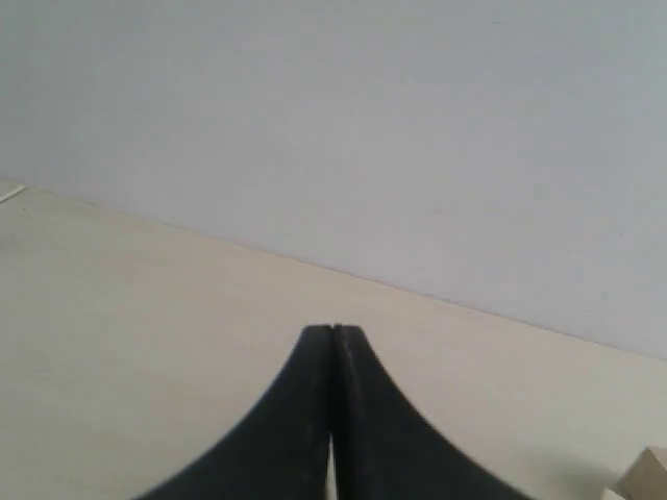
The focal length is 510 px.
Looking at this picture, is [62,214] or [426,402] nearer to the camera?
[426,402]

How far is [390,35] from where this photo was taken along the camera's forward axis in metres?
0.53

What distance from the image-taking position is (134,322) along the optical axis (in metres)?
0.49

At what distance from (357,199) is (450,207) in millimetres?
113

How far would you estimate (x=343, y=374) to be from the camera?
3.65 inches

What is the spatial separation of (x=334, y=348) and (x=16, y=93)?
0.64 m

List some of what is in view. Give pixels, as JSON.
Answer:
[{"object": "wood cube", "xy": [646, 477]}]

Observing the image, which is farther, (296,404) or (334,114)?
(334,114)

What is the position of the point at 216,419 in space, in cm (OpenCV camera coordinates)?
(-9.4, 15.6, 41.9)

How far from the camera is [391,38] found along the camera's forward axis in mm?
527

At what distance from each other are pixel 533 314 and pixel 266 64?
1.535 feet

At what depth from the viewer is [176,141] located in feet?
2.00

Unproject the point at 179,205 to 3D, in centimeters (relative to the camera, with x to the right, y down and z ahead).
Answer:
(-19.3, -2.7, 65.5)

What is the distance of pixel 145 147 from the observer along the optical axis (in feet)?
2.03

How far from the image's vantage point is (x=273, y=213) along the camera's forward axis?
649mm

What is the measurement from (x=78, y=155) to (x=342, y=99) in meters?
0.33

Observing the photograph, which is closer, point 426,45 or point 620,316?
point 426,45

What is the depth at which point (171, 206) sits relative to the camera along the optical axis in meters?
0.66
